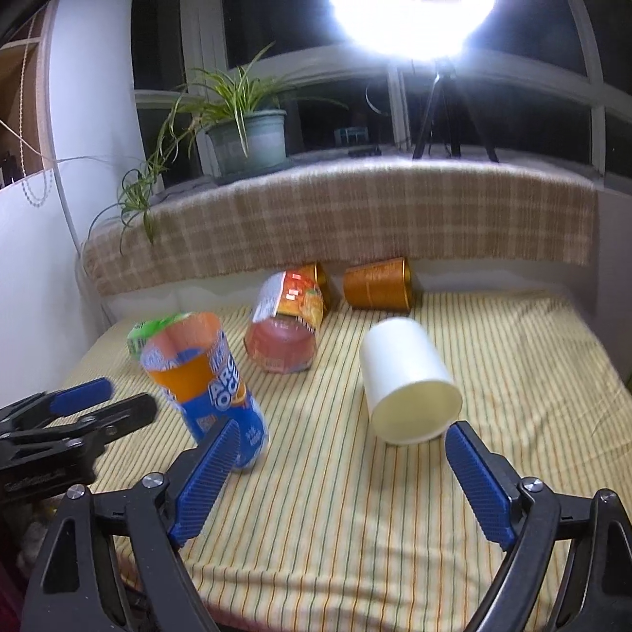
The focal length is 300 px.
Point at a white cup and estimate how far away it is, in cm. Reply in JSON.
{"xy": [406, 384], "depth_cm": 20.1}
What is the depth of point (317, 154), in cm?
99.2
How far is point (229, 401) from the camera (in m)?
0.201
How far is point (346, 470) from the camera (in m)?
0.230
